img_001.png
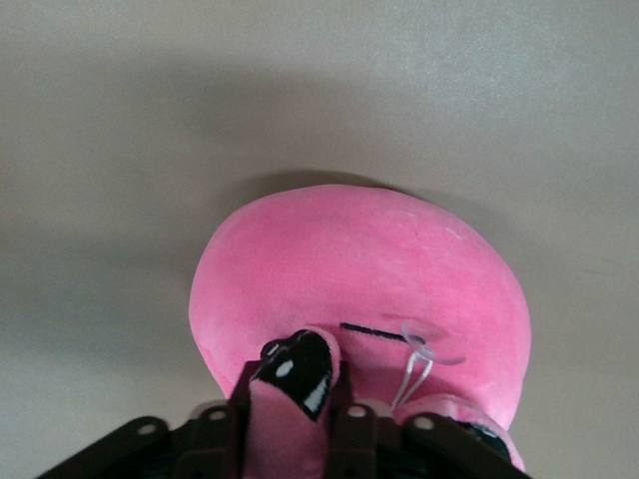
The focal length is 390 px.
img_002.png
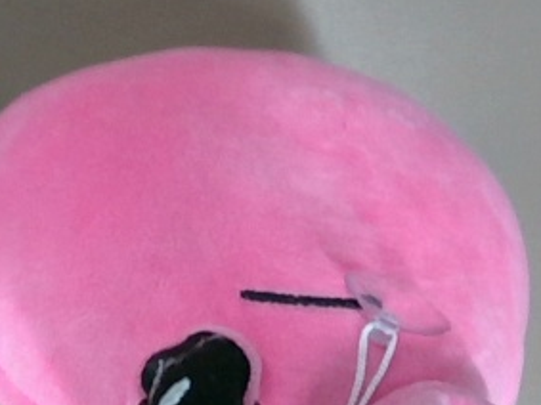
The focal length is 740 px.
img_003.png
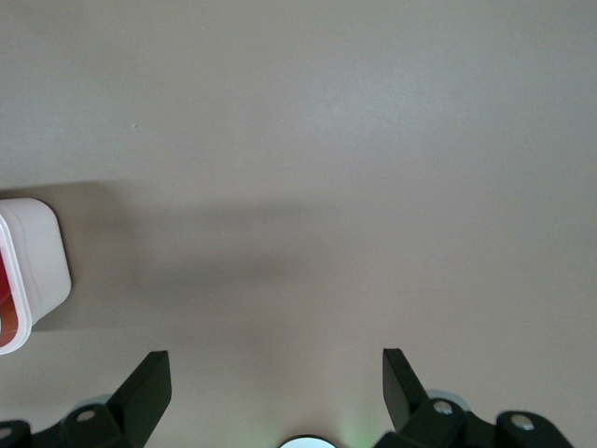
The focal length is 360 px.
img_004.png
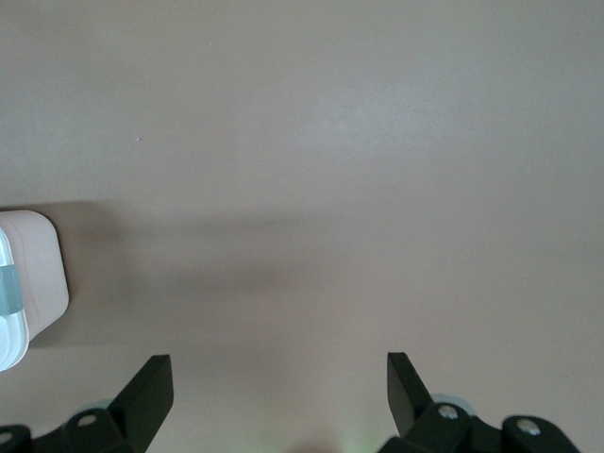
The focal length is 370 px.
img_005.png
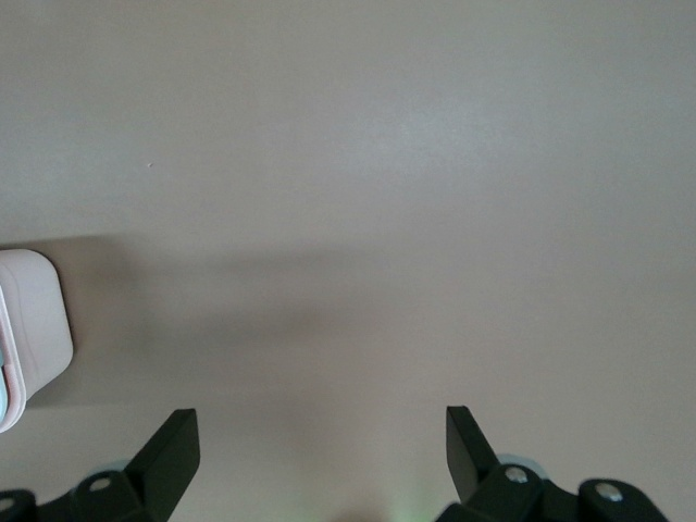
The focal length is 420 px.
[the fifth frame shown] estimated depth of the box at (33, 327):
53.0 cm
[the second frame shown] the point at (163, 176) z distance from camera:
23.3 cm
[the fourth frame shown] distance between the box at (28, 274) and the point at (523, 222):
75.7 cm
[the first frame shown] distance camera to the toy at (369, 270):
18.8 cm
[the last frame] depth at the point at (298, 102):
56.5 cm
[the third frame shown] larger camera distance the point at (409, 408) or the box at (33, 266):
The box at (33, 266)
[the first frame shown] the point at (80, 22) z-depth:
21.6 cm
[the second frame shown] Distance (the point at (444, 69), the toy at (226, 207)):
24.4 cm
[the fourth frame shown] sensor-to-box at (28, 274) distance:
51.5 cm
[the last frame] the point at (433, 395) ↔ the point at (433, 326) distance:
10.9 cm
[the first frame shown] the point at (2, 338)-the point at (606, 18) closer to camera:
The point at (606, 18)
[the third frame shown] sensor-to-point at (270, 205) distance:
59.8 cm
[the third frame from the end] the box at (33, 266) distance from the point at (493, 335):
75.0 cm
